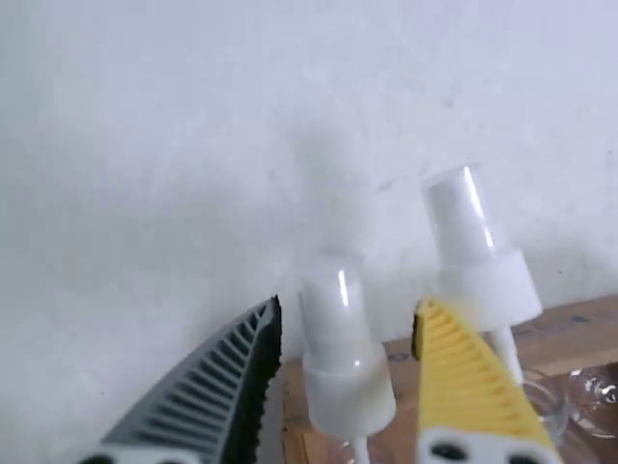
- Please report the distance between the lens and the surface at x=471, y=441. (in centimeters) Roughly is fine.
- about 8 centimeters
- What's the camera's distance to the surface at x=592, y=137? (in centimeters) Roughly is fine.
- about 17 centimeters
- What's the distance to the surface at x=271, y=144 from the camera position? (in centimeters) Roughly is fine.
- about 16 centimeters
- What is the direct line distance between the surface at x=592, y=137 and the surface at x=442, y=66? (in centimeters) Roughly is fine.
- about 7 centimeters
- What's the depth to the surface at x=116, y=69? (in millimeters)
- about 154 millimeters
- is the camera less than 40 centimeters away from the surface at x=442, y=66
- yes
